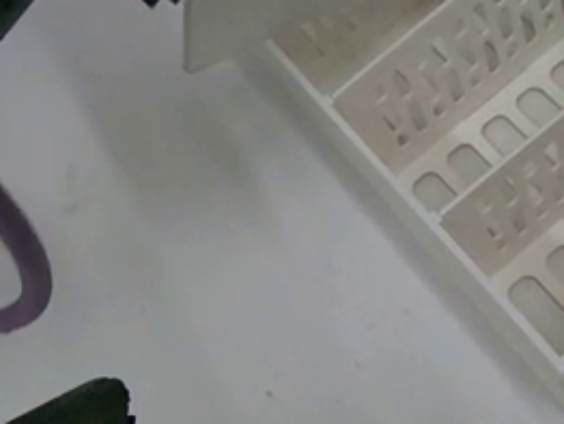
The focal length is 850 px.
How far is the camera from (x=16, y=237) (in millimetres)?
193

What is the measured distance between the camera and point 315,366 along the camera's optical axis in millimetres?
426

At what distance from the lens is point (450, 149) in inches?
17.44

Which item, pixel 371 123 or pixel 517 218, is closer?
pixel 517 218

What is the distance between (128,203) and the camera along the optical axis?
520 millimetres

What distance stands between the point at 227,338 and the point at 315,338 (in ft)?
0.165

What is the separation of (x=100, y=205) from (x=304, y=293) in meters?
0.151

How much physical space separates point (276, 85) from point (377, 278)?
0.144 metres

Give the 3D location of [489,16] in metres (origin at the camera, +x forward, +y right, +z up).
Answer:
(0.401, 0.098, 0.092)

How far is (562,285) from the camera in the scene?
388mm

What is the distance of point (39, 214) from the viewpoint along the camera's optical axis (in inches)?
21.41

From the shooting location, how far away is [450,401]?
1.279ft

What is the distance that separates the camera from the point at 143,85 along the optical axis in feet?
1.821

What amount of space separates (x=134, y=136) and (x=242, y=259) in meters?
0.119

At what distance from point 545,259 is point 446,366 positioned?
0.070 meters

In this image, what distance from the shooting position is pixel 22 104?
59.0 centimetres

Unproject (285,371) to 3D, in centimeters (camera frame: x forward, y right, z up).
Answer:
(43.2, 0.2, -8.1)

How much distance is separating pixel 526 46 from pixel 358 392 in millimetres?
196

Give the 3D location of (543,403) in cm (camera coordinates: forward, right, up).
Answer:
(37.1, 11.9, -8.7)
